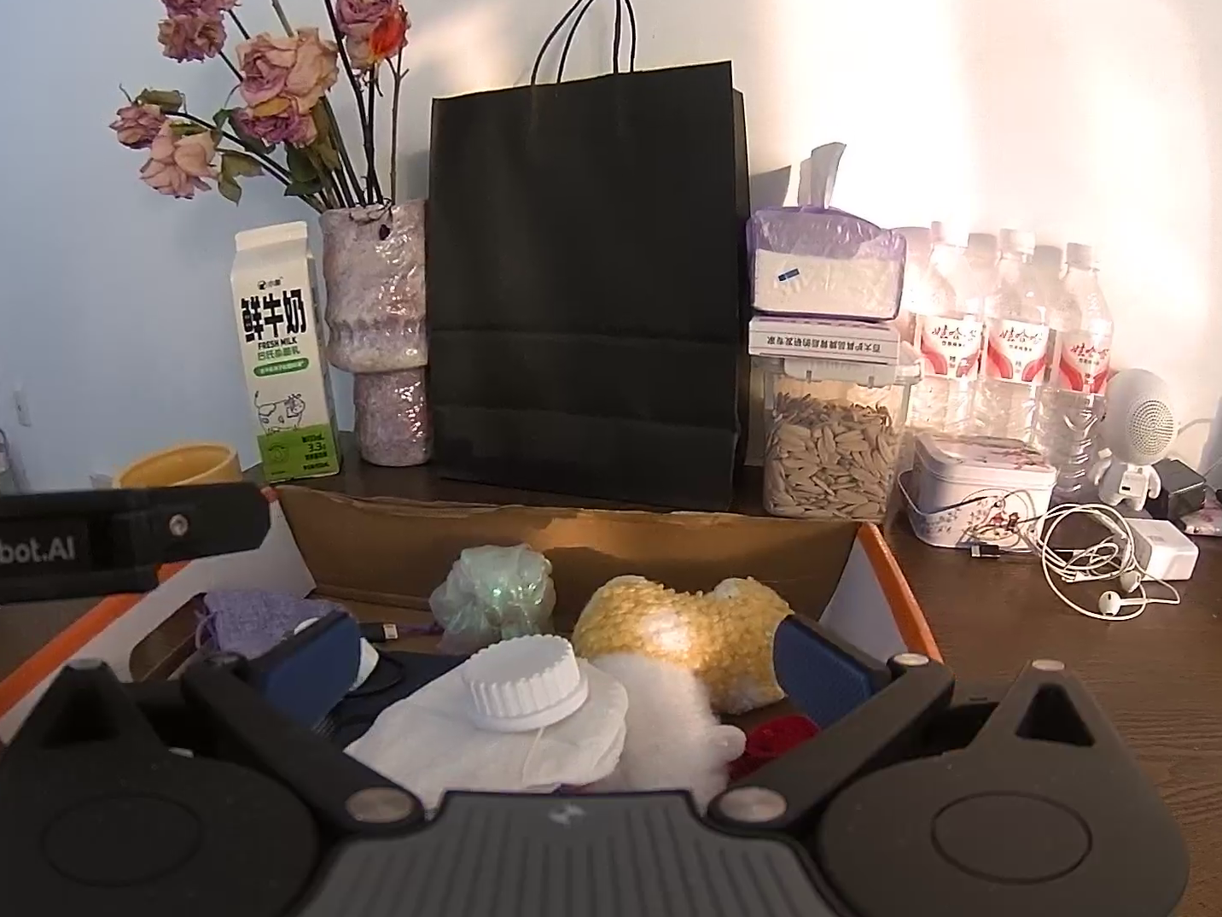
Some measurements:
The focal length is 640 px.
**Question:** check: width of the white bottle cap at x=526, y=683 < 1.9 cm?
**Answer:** No

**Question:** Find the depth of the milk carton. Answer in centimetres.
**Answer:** About 49.1 cm.

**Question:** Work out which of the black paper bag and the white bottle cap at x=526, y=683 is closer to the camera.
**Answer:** Looks like the white bottle cap.

